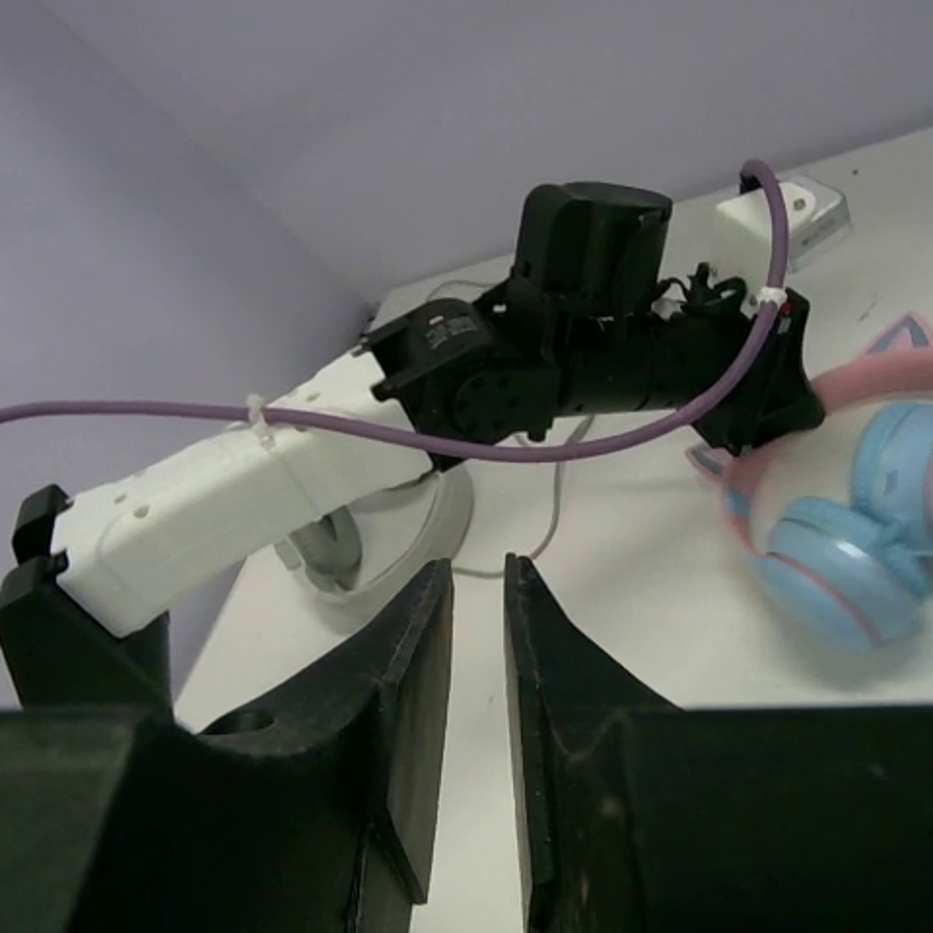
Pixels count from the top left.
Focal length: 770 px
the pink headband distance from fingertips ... 419 mm
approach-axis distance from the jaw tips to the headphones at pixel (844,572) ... 117 mm
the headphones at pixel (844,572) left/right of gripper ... right
